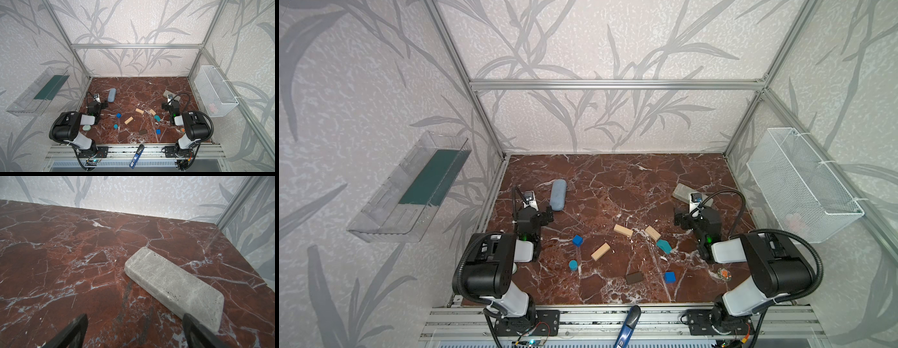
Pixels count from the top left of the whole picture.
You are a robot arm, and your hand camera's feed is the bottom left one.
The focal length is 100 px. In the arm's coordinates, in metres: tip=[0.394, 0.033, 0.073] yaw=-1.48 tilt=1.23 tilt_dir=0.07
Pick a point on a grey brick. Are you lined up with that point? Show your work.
Grey brick: at (171, 283)
Where the gripper would land, going straight down: (130, 332)
Error right in the picture ~ 0.064 m
Error up in the picture ~ 0.057 m
Picture right, in the arm's axes = (cos(yaw), sin(yaw)) = (cos(-1.48), sin(-1.48)) = (0.091, -0.996)
Picture up, in the arm's axes = (-sin(yaw), cos(yaw)) = (0.996, 0.091)
Move = error right * picture right + error up * picture up = 0.064 * (0.091, -0.996) + 0.057 * (0.996, 0.091) = (0.063, -0.059) m
New position = tip + move = (0.394, 0.033) + (0.063, -0.059) = (0.457, -0.026) m
Length of the move = sqrt(0.063**2 + (-0.059)**2) = 0.086 m
Lined up (within 0.02 m)? 0.086 >= 0.02, so no
